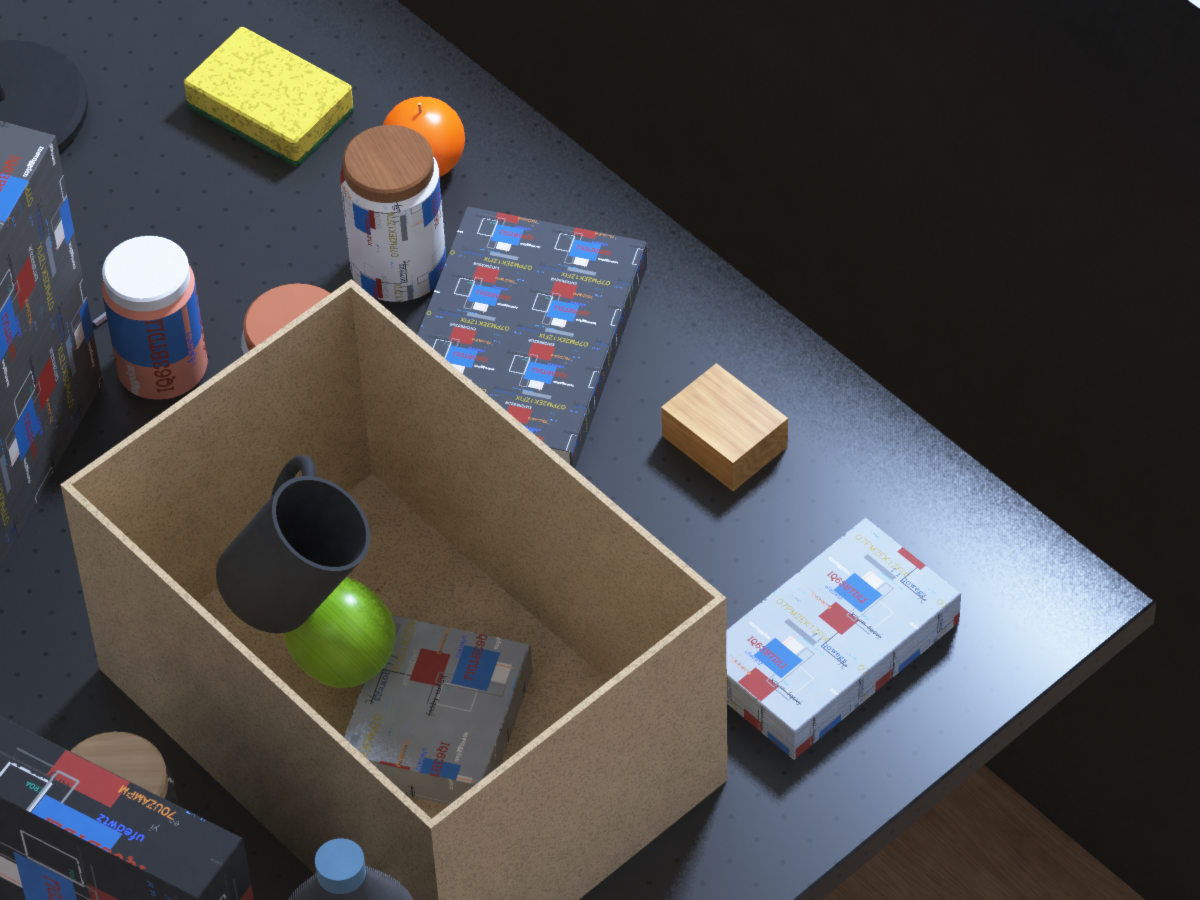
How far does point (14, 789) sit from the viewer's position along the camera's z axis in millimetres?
2703

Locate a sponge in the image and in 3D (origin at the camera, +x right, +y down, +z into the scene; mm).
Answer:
(269, 96), at (-260, -278, 3370)

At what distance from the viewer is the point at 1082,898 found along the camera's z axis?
385.0cm

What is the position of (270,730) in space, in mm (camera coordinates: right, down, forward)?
(-220, 187, 2864)

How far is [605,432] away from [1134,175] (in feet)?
1.430

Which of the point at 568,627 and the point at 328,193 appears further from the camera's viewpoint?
the point at 328,193

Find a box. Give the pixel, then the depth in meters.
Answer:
[440, 708], 3.005 meters

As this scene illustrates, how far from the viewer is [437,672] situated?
3.023 m

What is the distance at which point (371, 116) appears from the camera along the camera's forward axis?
3.396m

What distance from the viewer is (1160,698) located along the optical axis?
360.9cm

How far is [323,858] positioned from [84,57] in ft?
3.392

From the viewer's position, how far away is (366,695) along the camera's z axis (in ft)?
9.885

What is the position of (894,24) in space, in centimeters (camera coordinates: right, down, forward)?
(22.7, -32.8, 331.2)

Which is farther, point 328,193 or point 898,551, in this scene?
point 328,193

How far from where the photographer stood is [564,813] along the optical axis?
2855 mm

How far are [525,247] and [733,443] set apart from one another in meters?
0.250

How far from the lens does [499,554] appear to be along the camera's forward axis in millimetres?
3077

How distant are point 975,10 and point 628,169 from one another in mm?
643

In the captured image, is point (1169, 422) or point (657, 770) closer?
point (657, 770)
